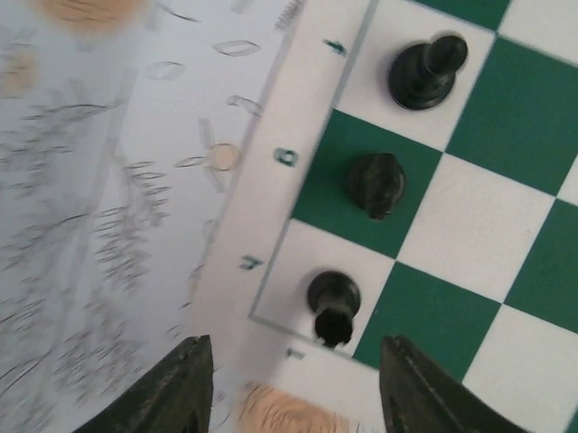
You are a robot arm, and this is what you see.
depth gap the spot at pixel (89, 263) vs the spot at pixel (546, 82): 1.0 in
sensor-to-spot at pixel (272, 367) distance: 5.4 in
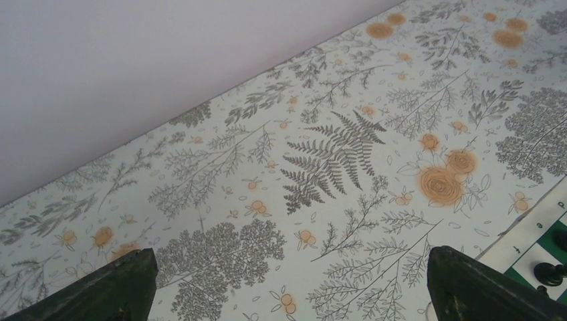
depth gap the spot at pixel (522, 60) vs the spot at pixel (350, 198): 3.5 in
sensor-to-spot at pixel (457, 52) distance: 16.1 in
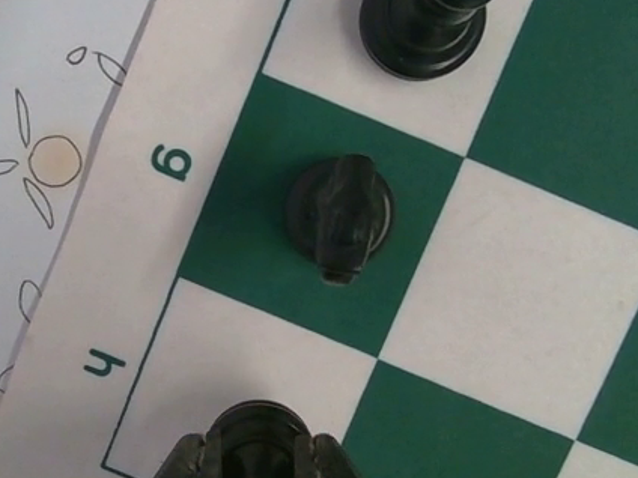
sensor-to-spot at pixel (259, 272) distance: 4.4 in
